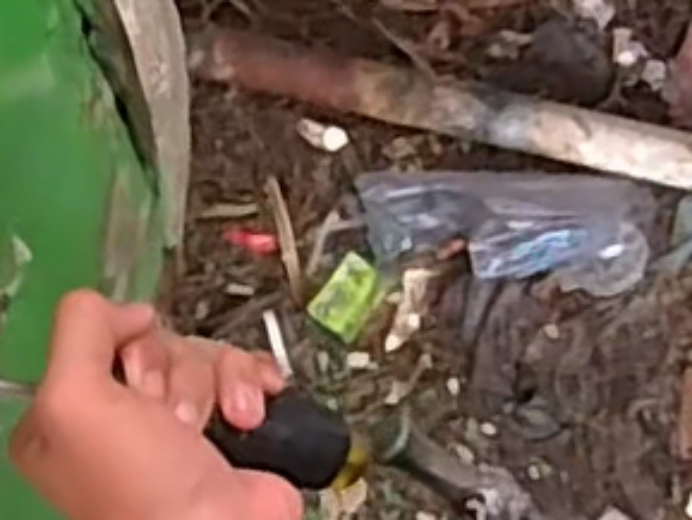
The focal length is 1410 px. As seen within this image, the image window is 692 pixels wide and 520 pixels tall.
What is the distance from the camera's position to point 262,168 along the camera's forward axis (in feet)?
4.755

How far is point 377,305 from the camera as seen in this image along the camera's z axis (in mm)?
1439

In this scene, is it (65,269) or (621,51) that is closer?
(65,269)

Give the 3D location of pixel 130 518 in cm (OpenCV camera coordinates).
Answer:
(-6.4, 7.7, 41.7)

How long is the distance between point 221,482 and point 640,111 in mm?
1096

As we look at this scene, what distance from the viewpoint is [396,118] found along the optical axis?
1395mm

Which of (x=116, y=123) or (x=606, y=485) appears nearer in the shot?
(x=116, y=123)

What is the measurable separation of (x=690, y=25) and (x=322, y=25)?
1.237ft

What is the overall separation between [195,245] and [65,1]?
89.7 cm

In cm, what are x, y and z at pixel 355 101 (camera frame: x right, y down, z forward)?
(1.0, -15.7, 139.7)

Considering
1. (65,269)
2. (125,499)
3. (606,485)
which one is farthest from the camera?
(606,485)

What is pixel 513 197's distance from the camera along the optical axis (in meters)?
1.421

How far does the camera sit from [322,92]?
1402mm

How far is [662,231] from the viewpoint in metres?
1.423

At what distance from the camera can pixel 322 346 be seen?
1429 millimetres

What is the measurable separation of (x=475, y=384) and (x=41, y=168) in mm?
928

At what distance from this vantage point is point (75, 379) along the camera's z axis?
420mm

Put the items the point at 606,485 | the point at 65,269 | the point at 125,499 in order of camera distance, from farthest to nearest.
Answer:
1. the point at 606,485
2. the point at 65,269
3. the point at 125,499

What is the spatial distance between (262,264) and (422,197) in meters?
0.179

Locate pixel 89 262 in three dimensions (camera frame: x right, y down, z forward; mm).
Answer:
(-116, 1, 636)

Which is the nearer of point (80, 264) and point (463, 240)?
point (80, 264)

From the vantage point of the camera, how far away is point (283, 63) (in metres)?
1.395

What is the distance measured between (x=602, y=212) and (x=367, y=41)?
0.299m
